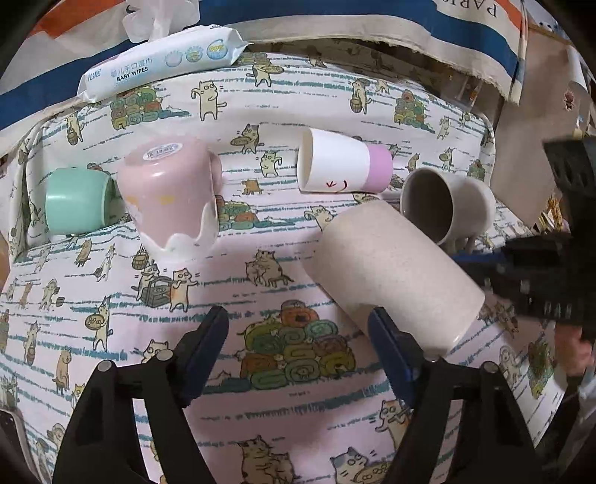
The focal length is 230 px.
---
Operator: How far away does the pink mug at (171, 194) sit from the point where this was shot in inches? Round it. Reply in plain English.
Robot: The distance from the camera to the pink mug at (171, 194) is 6in.
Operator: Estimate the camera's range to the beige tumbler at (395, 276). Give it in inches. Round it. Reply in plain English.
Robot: Along the camera's viewing axis, the beige tumbler at (395, 276) is 5in out.
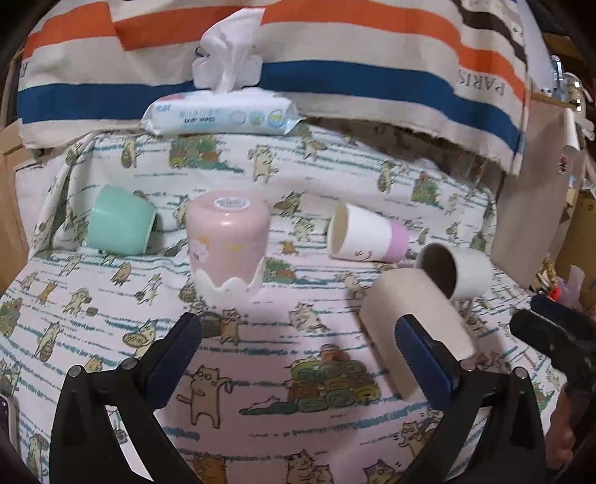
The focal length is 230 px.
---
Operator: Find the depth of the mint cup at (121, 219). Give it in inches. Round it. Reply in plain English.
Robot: From where the picture was taken, the mint cup at (121, 219) is about 9in away.
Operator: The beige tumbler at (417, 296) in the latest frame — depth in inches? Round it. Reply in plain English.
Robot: The range from the camera to the beige tumbler at (417, 296) in the latest frame is 7in.
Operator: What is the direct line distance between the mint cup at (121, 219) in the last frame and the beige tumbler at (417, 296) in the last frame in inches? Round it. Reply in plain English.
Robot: The direct distance between the mint cup at (121, 219) in the last frame and the beige tumbler at (417, 296) in the last frame works out to 13in.
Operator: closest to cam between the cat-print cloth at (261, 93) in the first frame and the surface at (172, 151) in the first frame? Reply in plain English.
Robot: Depth-wise, of the cat-print cloth at (261, 93) in the first frame and the surface at (172, 151) in the first frame, the nearer is the surface at (172, 151) in the first frame.
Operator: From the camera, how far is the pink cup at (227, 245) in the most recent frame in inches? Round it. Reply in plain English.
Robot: The pink cup at (227, 245) in the most recent frame appears at a camera distance of 7in.
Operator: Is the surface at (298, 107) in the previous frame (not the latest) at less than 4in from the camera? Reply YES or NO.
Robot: NO
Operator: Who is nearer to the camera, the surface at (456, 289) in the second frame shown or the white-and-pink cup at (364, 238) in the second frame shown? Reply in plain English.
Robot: Between the surface at (456, 289) in the second frame shown and the white-and-pink cup at (364, 238) in the second frame shown, the one that comes first in depth is the surface at (456, 289) in the second frame shown.
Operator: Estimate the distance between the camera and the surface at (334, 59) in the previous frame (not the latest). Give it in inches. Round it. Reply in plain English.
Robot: The surface at (334, 59) in the previous frame (not the latest) lies at roughly 12in from the camera.
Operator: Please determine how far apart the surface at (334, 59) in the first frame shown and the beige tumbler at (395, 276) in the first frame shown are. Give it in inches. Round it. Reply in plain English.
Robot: The estimated distance from the beige tumbler at (395, 276) in the first frame shown to the surface at (334, 59) in the first frame shown is 16in.
